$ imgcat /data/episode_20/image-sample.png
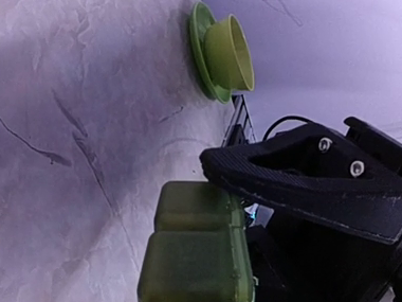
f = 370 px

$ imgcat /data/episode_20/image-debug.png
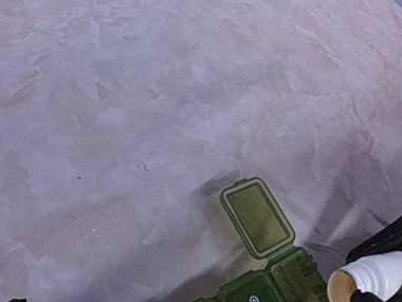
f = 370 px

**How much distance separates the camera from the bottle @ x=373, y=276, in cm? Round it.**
16

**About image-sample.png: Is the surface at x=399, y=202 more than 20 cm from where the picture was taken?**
No

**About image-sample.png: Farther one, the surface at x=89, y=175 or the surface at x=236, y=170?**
surface at x=89, y=175

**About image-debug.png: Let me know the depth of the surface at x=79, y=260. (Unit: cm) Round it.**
16

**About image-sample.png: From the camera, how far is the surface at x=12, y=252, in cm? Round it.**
16

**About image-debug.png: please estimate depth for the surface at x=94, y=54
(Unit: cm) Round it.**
24

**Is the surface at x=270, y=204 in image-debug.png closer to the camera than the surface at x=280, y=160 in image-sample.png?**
No

